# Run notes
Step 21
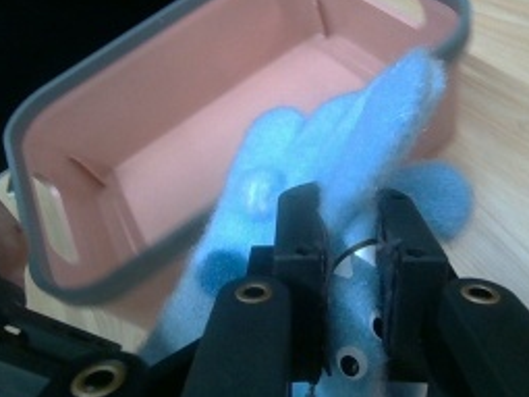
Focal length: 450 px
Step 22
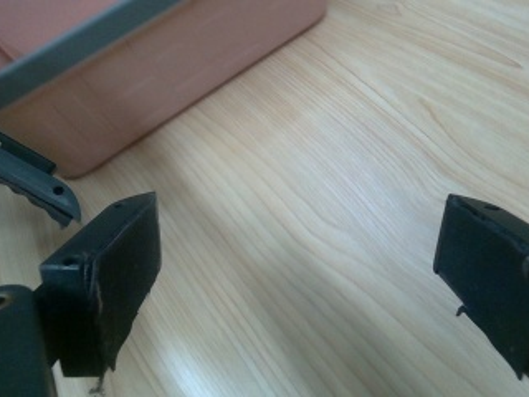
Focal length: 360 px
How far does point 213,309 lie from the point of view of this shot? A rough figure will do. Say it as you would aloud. Eighteen centimetres
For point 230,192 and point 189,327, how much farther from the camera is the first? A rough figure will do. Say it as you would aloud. Four centimetres
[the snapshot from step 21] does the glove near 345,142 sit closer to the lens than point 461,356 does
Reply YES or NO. NO
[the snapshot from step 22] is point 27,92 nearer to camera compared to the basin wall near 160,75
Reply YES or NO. YES
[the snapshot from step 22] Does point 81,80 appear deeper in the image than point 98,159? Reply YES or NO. NO
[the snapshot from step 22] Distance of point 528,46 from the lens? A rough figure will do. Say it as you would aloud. Twenty-two centimetres
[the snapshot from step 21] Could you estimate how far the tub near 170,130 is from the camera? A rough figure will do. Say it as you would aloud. Thirty-nine centimetres
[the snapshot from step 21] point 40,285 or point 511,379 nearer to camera Point 511,379
